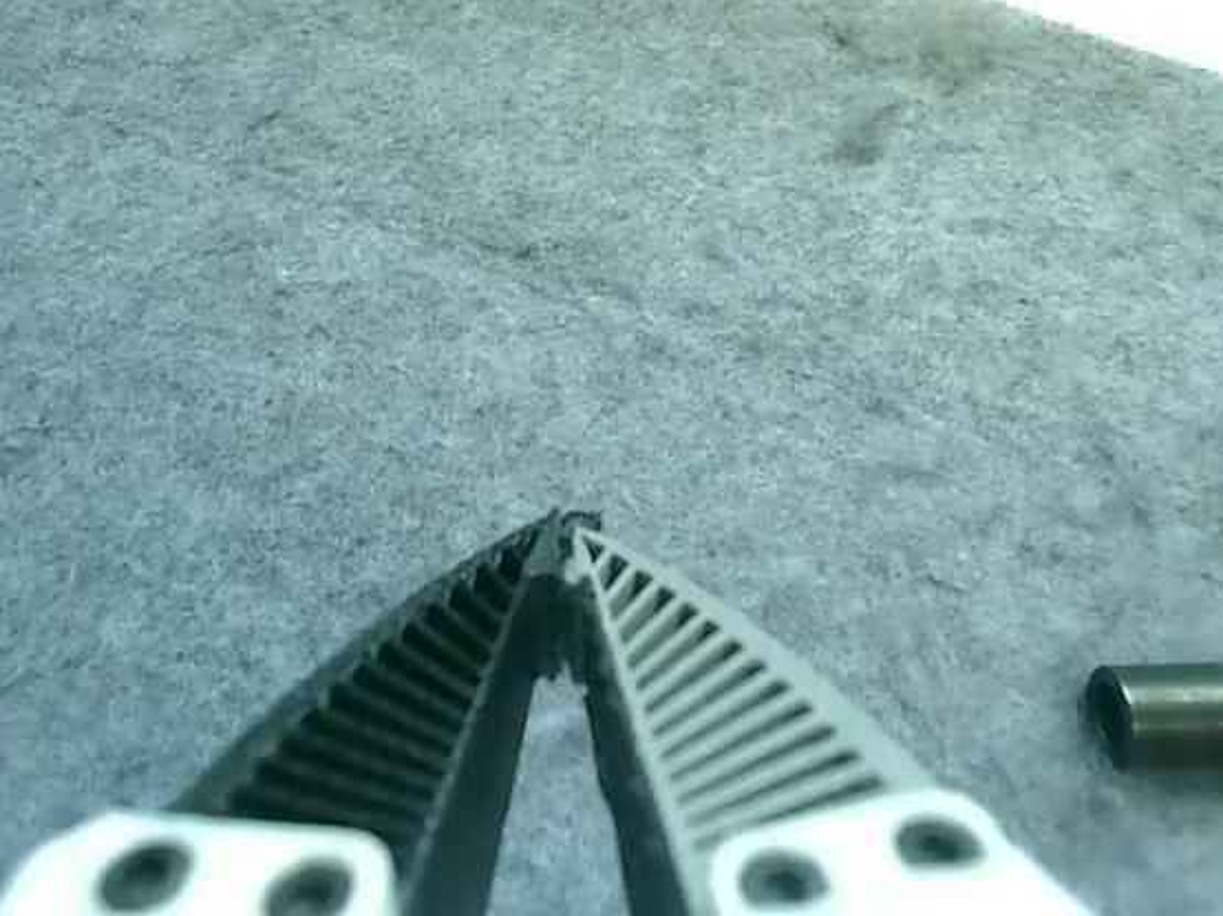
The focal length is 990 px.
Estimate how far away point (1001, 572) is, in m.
0.203
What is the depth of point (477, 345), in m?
0.236
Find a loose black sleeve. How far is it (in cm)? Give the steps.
Pixel: (1204, 714)
Opposite edges: (1202, 662), (1206, 768)
Apparent span = sqrt((1206 - 1202)^2 + (768 - 662)^2) = 106 px
Actual span ≈ 1.8 cm
Distance from the camera = focal length * actual span / apparent span = 990 * 1.8 / 106 = 16.8 cm
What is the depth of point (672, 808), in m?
0.084
